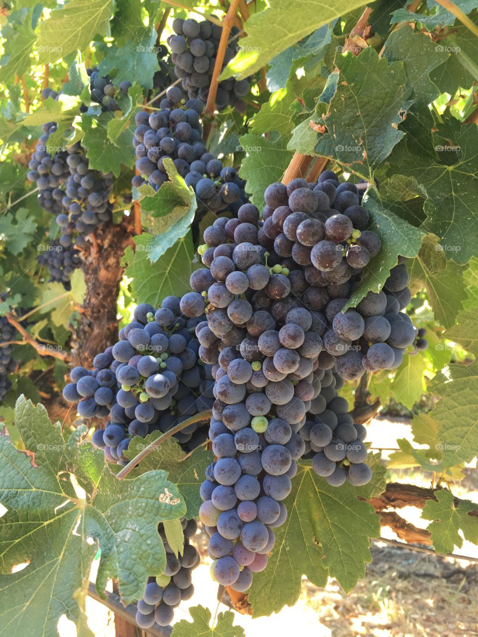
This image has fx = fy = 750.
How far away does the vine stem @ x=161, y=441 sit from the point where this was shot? Roughly 0.389m
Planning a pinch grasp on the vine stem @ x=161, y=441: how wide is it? Roughly 0.004m
